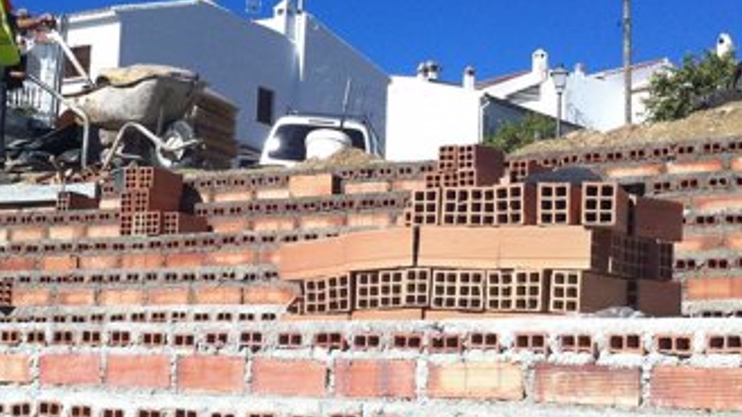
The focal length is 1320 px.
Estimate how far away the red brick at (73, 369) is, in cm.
399.1
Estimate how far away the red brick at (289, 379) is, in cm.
350.2
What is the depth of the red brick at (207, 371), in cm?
364.3
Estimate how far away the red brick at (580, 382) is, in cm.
302.9
